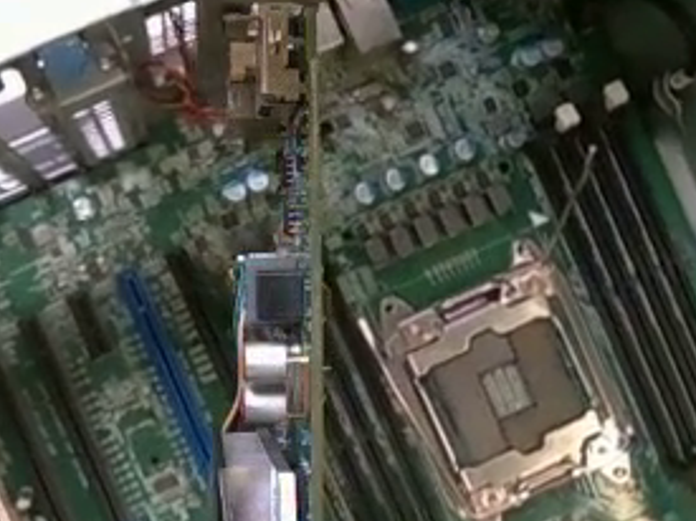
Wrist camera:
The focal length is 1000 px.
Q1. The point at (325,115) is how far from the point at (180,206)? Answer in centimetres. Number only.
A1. 6.5

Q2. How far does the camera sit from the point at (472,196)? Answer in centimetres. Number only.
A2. 39.4

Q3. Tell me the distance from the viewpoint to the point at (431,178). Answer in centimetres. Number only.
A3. 39.5

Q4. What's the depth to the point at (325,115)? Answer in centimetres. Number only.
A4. 38.9

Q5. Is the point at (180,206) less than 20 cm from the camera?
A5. no

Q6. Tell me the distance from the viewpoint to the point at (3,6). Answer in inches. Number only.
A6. 8.9

